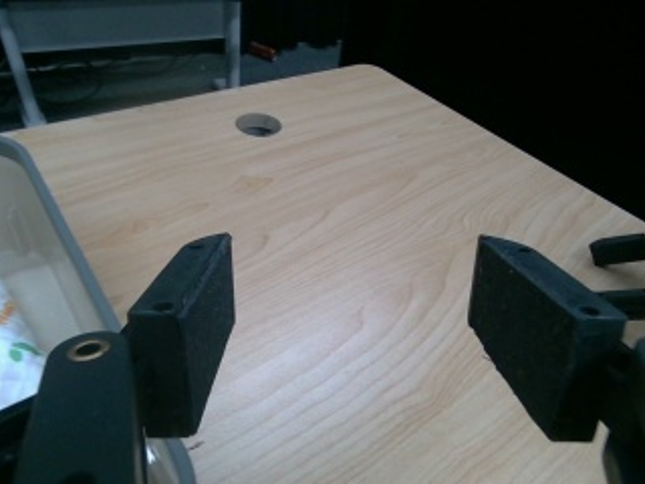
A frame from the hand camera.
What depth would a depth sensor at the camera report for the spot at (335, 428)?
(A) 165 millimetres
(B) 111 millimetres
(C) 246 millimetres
C

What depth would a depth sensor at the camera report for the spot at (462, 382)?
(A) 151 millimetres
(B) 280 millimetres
B

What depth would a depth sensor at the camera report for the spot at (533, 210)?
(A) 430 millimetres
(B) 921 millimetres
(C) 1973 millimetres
A

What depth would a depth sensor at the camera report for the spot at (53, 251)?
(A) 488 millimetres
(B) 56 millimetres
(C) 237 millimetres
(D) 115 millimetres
C

